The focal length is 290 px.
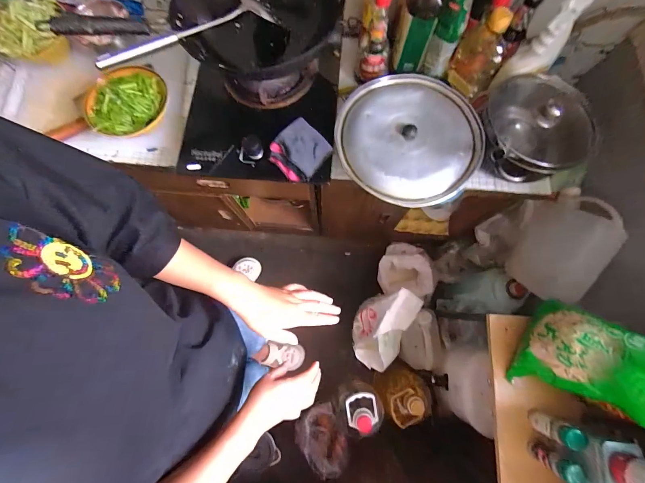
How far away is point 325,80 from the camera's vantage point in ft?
2.626

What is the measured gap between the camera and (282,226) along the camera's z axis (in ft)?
4.284

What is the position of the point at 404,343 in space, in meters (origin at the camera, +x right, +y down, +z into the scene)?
(0.293, 0.366, 1.052)

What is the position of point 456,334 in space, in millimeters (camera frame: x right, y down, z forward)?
(457, 319, 1002)

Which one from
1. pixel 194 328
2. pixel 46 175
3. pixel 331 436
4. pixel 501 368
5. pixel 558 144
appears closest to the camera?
pixel 46 175

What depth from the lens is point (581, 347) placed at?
525 mm

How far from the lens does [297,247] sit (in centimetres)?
140.4

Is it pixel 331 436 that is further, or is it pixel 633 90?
pixel 331 436

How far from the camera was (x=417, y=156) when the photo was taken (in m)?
0.600

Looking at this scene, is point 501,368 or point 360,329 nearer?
point 501,368

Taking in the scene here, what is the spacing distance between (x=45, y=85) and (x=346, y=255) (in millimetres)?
1180

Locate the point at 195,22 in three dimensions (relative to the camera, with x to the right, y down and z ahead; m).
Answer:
(-0.243, -0.420, 0.563)

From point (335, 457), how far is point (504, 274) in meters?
0.856

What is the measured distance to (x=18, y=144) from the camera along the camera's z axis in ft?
0.786

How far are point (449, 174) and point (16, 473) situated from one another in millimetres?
660

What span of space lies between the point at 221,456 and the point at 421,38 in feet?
2.820

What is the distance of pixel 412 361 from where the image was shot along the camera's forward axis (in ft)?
3.418

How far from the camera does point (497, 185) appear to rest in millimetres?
701

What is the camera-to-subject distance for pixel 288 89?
2.189ft

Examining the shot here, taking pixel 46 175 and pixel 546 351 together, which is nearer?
pixel 46 175

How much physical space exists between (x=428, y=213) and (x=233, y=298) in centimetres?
95.1

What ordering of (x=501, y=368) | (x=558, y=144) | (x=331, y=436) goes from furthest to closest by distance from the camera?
(x=331, y=436) > (x=558, y=144) > (x=501, y=368)

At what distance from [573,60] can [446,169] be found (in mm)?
707
